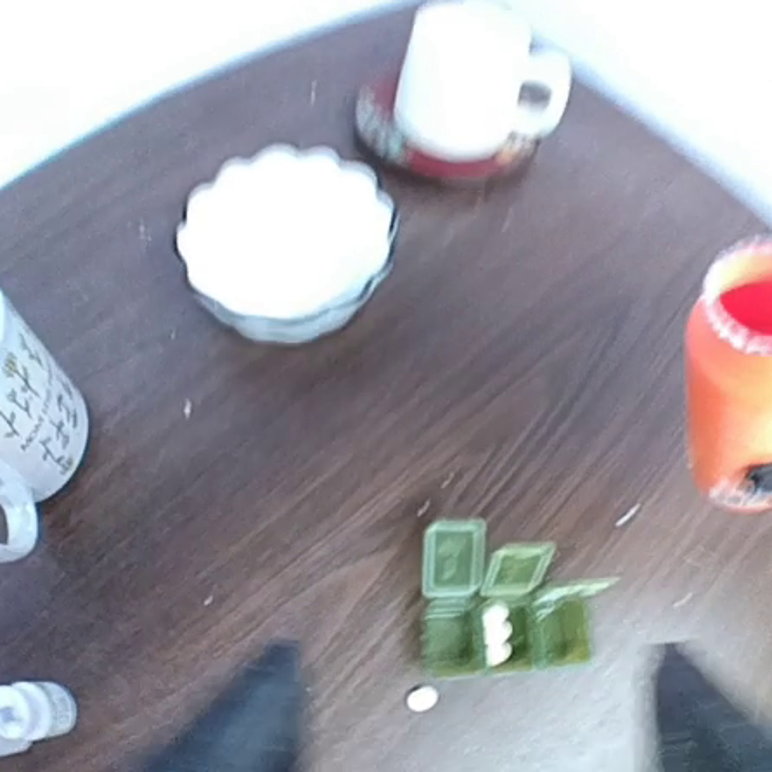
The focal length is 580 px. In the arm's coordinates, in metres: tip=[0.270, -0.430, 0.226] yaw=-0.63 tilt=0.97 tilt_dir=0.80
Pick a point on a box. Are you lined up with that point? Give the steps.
Box: at (551, 634)
Going straight down, the gripper lands at: (394, 680)
Gap right in the picture ≈ 0.082 m
Gap up in the picture ≈ 0.025 m
Picture right, in the arm's axes = (cos(yaw), sin(yaw)) = (cos(-0.63), sin(-0.63)) = (0.808, -0.589)
Picture up, in the arm's axes = (-sin(yaw), cos(yaw)) = (0.589, 0.808)
Move = gap right · picture right + gap up · picture up = 0.082 · (0.808, -0.589) + 0.025 · (0.589, 0.808) = (0.081, -0.028) m
New position = tip + move = (0.270, -0.430) + (0.081, -0.028) = (0.351, -0.458) m
Length of the move = √(0.081² + (-0.028)²) = 0.086 m
Lined up (within 0.02 m)? 0.086 ≥ 0.02, so no
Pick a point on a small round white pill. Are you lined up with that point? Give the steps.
Small round white pill: at (424, 694)
Going straight down, the gripper lands at: (394, 680)
Gap right in the picture ≈ 0.015 m
Gap up in the picture ≈ -0.007 m
Picture right, in the arm's axes = (cos(yaw), sin(yaw)) = (cos(-0.63), sin(-0.63)) = (0.808, -0.589)
Picture up, in the arm's axes = (-sin(yaw), cos(yaw)) = (0.589, 0.808)
Move = gap right · picture right + gap up · picture up = 0.015 · (0.808, -0.589) + (-0.007) · (0.589, 0.808) = (0.008, -0.014) m
New position = tip + move = (0.270, -0.430) + (0.008, -0.014) = (0.278, -0.444) m
Length of the move = √(0.008² + (-0.014)²) = 0.016 m
Lined up (within 0.02 m)? 0.016 < 0.02, so yes
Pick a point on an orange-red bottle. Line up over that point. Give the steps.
Orange-red bottle: at (746, 416)
Going straight down, the gripper lands at: (394, 680)
Gap right in the picture ≈ 0.086 m
Gap up in the picture ≈ 0.069 m
Picture right, in the arm's axes = (cos(yaw), sin(yaw)) = (cos(-0.63), sin(-0.63)) = (0.808, -0.589)
Picture up, in the arm's axes = (-sin(yaw), cos(yaw)) = (0.589, 0.808)
Move = gap right · picture right + gap up · picture up = 0.086 · (0.808, -0.589) + 0.069 · (0.589, 0.808) = (0.110, 0.005) m
New position = tip + move = (0.270, -0.430) + (0.110, 0.005) = (0.380, -0.425) m
Length of the move = √(0.110² + 0.005²) = 0.110 m
Already lined up (within 0.02 m)? 0.110 ≥ 0.02, so no
